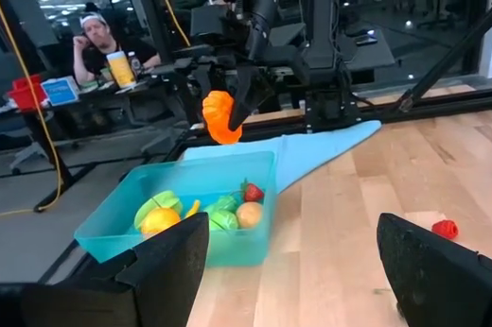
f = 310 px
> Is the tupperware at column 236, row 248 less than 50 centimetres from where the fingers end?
yes
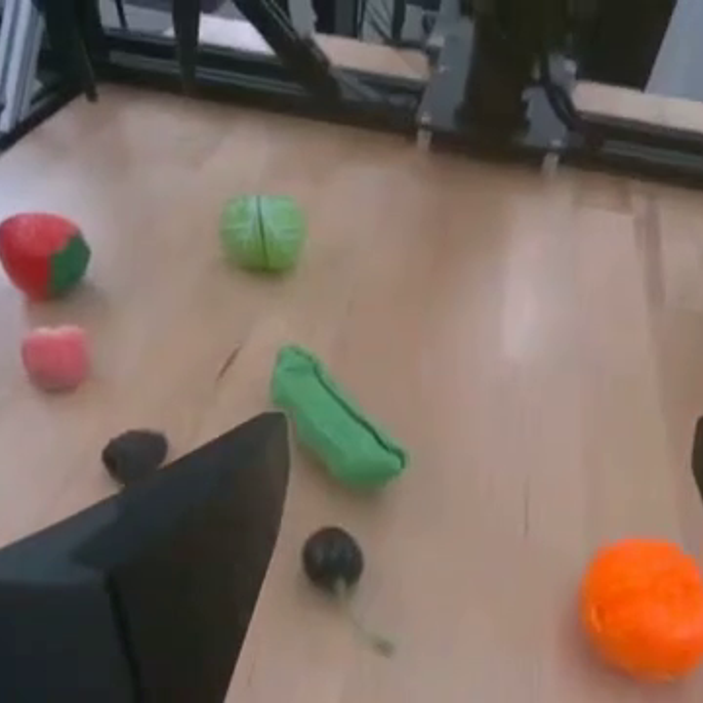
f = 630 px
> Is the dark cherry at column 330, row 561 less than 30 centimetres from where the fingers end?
yes
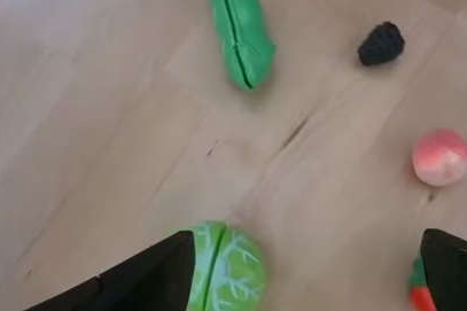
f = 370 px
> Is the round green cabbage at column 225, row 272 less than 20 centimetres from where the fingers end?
yes
